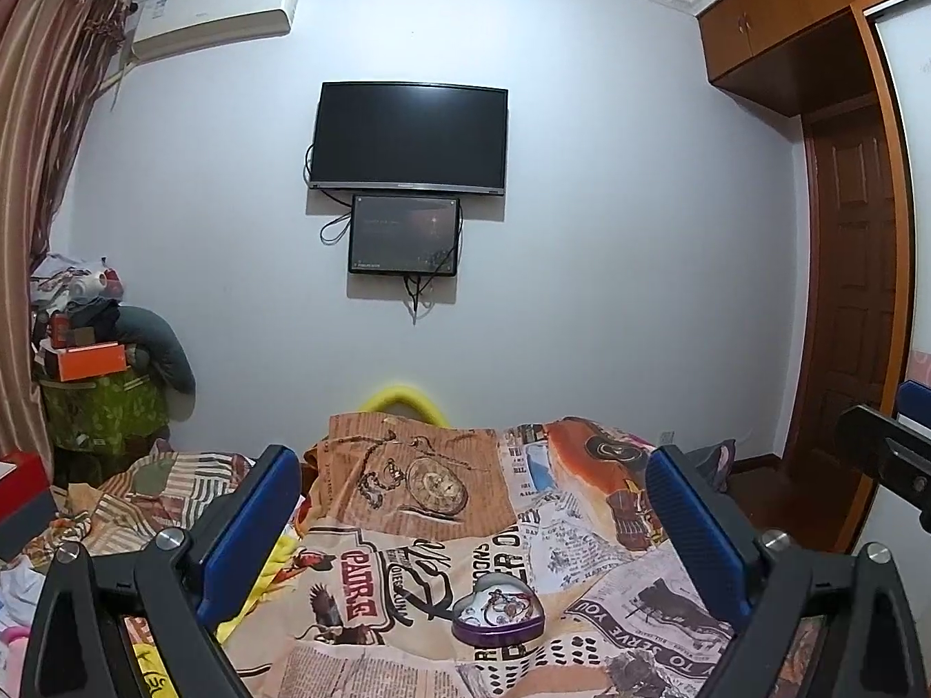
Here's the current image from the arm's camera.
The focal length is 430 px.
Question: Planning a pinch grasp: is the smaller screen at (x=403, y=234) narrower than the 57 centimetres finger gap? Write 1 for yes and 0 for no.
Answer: 1

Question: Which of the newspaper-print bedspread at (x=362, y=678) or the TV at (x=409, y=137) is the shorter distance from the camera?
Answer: The newspaper-print bedspread is in front.

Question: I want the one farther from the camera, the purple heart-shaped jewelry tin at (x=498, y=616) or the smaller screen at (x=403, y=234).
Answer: The smaller screen is further away.

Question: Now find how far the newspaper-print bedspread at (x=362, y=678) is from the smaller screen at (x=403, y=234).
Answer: That's roughly 139.0 centimetres.

